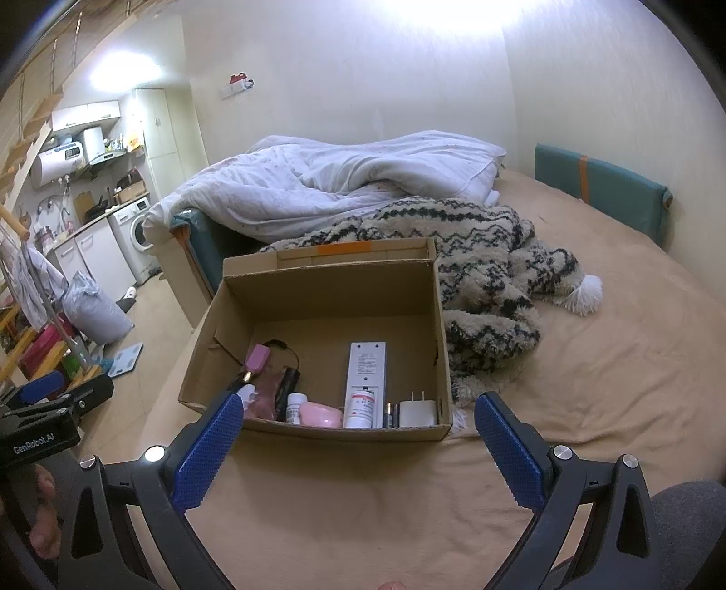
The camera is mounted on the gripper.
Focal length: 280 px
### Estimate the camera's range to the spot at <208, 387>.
Around 301mm.

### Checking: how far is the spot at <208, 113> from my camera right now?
Around 1266mm.

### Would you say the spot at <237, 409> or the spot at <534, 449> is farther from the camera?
The spot at <237, 409>.

